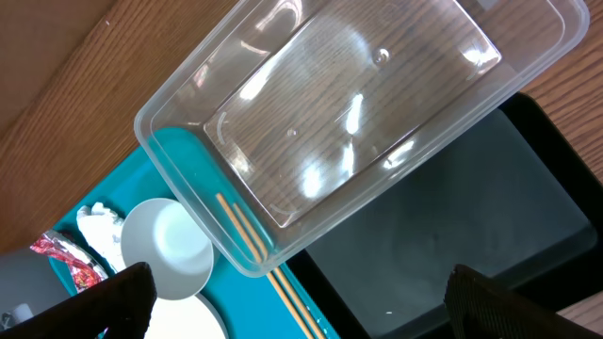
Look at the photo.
From where the picture was taken, the point at <330, 122> is about 33 centimetres away.
For the point at <84, 229> versus the point at <363, 49>, closer to the camera is the point at <363, 49>.
The point at <308, 91> is at a depth of 33 centimetres.
The point at <364, 32> appears at a camera distance of 31 centimetres.
distance from the point at <393, 300> to the point at <534, 258> is roughly 14 centimetres
The distance between the lens and the point at <534, 258> is 30 centimetres.
A straight line from the point at <84, 229> to the point at <308, 91> would be 34 centimetres long.
